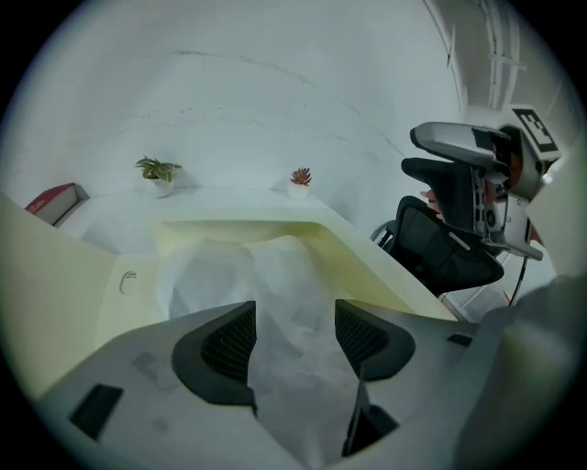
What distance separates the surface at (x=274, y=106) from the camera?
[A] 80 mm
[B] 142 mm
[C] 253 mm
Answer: [C]
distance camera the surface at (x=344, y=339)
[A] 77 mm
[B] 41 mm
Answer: [A]
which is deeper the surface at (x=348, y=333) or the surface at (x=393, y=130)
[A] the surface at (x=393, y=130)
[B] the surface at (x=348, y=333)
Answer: [A]
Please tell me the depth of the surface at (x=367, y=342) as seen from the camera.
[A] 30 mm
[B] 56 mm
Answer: [B]
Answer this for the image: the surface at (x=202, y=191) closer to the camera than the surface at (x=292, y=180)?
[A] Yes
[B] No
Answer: [A]
